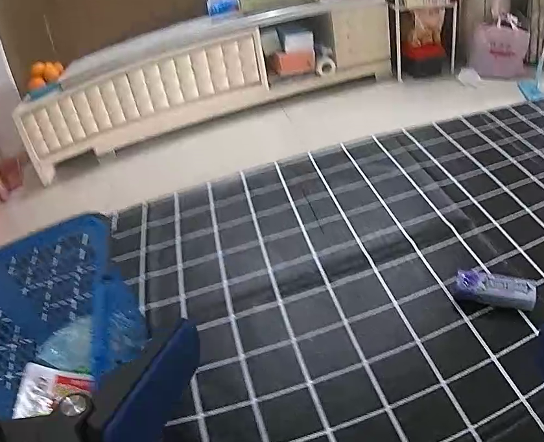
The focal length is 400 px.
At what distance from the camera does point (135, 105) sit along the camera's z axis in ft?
5.151

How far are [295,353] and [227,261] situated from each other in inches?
5.71

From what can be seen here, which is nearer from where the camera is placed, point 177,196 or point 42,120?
point 177,196

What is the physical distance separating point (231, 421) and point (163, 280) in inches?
7.57

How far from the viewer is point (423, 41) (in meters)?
1.588

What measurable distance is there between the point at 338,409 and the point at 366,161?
34.8 centimetres

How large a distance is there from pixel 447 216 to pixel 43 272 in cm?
44.5

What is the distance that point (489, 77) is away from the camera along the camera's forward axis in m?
1.581

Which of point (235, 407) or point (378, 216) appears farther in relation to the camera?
point (378, 216)

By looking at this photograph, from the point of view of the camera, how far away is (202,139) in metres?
1.620

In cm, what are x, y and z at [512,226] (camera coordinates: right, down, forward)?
(26.7, 0.9, 38.7)

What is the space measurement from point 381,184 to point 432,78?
1.450m

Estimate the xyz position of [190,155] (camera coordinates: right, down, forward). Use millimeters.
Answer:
(-331, -254, 1546)

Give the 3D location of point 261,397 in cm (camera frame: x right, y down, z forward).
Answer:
(-1.5, 15.0, 31.8)

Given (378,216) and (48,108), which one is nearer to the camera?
(378,216)

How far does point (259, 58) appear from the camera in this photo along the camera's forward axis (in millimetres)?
1571

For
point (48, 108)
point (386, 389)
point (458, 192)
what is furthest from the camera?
point (48, 108)

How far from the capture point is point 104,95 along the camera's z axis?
150.9 centimetres

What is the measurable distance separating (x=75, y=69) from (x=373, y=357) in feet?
5.626

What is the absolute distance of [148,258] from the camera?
481 mm

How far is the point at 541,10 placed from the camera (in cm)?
140.9

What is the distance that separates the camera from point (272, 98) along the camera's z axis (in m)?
1.710

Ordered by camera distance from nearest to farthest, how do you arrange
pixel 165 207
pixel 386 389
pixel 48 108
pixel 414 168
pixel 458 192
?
1. pixel 386 389
2. pixel 458 192
3. pixel 414 168
4. pixel 165 207
5. pixel 48 108
